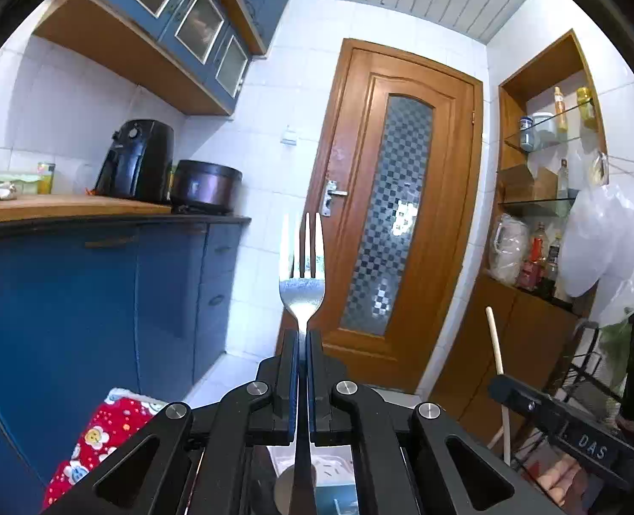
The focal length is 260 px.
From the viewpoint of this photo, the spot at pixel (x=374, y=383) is 1.4m away.
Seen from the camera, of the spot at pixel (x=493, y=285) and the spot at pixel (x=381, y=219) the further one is the spot at pixel (x=381, y=219).
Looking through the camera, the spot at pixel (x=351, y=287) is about 1.3m away.
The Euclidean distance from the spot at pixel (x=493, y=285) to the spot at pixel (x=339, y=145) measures 1.0m.
